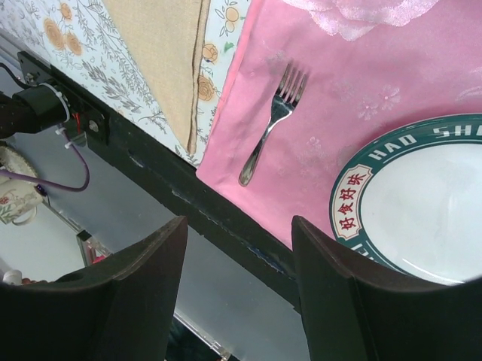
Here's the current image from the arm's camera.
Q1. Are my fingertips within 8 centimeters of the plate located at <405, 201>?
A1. No.

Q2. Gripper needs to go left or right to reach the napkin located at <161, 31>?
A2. Left.

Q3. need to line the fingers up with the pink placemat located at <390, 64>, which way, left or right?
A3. Right.

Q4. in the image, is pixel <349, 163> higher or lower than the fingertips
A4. Higher.

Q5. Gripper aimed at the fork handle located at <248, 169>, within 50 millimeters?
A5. No.

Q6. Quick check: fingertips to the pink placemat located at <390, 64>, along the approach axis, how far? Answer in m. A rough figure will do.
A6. 0.11 meters.

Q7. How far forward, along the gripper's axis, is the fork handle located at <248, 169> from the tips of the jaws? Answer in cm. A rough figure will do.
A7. 15 centimeters.

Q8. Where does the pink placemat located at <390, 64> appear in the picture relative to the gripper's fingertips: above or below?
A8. Above.

